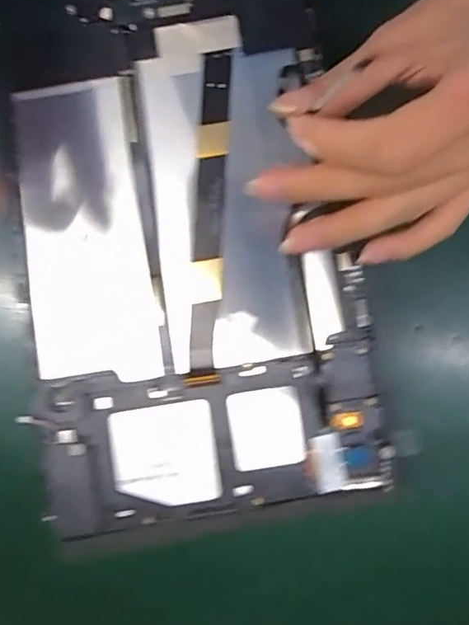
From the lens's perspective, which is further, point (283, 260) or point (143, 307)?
point (143, 307)

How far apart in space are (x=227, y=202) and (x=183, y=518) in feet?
0.45

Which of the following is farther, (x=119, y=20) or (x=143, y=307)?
(x=143, y=307)

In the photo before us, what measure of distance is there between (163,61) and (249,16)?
0.146ft

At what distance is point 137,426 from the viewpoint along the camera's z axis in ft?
0.77

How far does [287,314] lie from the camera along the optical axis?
227 mm

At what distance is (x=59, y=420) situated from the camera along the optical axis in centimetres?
23.4

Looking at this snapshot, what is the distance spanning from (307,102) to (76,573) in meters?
0.26

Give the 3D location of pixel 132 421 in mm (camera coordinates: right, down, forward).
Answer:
(-42, 45, 235)

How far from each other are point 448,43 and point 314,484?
0.582 ft

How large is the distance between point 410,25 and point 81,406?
7.96 inches

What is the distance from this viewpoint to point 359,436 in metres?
0.22

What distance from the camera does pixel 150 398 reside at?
233 mm

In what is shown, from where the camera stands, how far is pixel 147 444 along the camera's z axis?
0.23 m

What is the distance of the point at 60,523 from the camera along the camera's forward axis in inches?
9.30

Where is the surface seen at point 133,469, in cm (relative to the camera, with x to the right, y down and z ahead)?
(-4.1, 6.5, 23.5)

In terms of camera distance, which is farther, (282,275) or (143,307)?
(143,307)

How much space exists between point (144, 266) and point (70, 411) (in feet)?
0.32

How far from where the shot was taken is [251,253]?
22.8cm

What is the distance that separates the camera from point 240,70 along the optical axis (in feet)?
0.75

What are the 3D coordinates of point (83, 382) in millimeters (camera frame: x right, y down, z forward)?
(-63, 28, 235)
